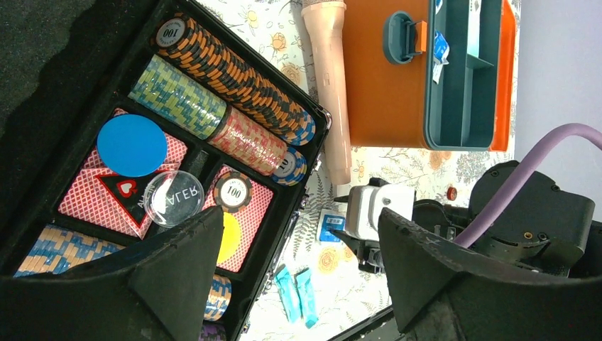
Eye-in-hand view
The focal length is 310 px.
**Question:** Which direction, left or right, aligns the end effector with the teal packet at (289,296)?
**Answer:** left

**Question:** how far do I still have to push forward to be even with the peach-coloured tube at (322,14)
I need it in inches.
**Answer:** 10.1in

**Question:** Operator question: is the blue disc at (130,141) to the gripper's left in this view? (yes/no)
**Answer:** yes

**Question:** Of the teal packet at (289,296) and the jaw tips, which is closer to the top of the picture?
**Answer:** the jaw tips

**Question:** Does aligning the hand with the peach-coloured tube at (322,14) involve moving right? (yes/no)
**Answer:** yes

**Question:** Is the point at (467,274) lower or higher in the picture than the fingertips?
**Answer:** lower

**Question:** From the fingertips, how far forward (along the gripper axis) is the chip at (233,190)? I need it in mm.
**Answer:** 95mm

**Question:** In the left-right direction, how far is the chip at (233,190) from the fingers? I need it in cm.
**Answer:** 6.5cm to the left

